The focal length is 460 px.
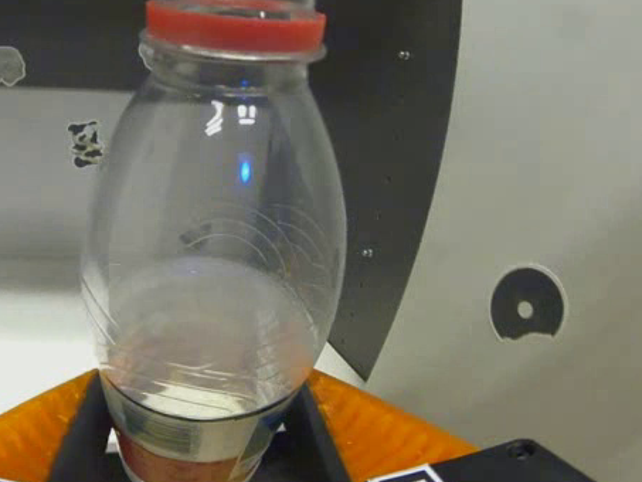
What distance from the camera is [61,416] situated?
10.4 centimetres

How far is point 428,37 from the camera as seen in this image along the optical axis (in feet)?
0.84

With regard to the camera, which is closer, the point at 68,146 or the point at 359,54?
the point at 359,54

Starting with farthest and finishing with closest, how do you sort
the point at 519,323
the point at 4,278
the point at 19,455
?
the point at 4,278, the point at 519,323, the point at 19,455

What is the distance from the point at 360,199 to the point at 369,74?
4.18 inches

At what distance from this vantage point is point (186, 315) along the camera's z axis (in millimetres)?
80

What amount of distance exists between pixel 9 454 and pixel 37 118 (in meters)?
0.39

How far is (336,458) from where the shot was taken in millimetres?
100

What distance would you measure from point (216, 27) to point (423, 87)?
0.23m

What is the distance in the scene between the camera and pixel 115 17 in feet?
1.13

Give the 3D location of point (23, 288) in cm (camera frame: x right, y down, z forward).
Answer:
(-27.3, 6.3, 36.0)

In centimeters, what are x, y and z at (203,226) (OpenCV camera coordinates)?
(-1.9, -0.3, 7.3)

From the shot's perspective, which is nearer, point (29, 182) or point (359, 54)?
point (359, 54)

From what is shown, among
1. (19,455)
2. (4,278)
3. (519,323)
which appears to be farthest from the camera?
(4,278)

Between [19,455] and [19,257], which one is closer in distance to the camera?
[19,455]

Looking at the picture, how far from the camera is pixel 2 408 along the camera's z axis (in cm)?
23.0

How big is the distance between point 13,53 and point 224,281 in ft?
1.31

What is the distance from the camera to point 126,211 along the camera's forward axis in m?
0.07

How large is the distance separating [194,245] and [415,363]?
0.24m

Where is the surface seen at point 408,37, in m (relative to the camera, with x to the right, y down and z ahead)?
(0.066, -0.147, 0.271)

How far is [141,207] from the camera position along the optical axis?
0.237 ft

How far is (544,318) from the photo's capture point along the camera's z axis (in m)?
0.20

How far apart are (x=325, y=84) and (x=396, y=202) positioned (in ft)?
0.49
